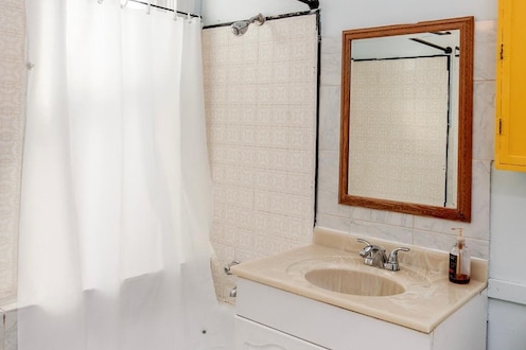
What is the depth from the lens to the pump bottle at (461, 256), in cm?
169.0
